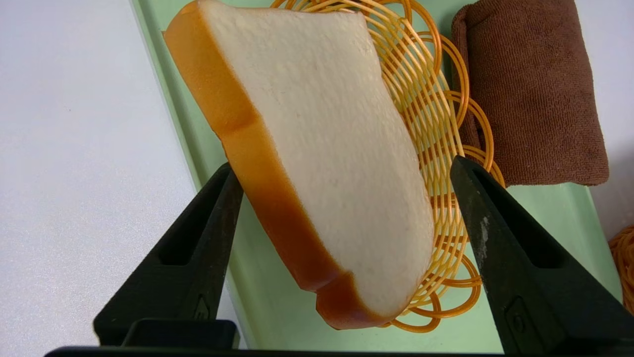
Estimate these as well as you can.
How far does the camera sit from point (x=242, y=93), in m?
approx. 0.099 m
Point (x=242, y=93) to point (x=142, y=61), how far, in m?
approx. 0.119 m
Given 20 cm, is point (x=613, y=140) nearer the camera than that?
no
